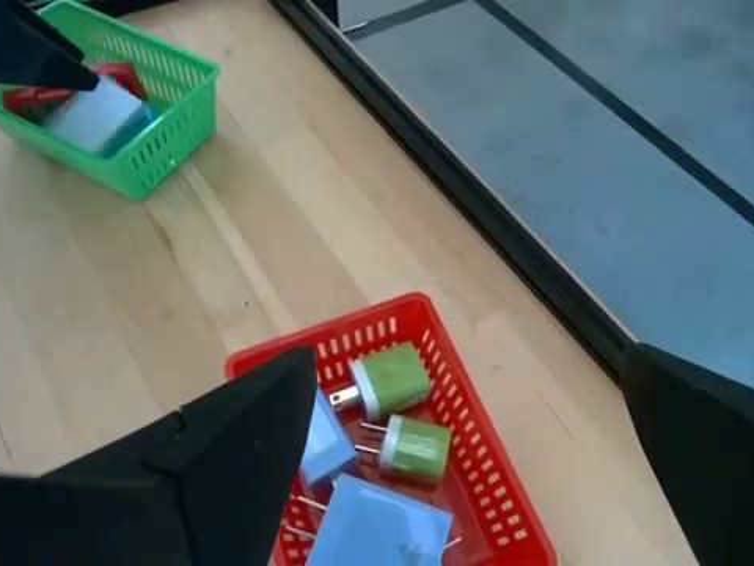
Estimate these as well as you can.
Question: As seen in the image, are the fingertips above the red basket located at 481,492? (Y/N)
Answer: Y

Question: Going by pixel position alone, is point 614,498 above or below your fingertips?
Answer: below

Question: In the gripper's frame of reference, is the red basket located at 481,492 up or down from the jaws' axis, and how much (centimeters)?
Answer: down by 14.6 cm

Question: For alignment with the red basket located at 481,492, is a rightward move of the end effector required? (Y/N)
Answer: Y

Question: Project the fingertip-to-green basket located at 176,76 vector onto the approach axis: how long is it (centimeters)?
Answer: 32.4 cm

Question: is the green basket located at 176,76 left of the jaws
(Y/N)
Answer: Y

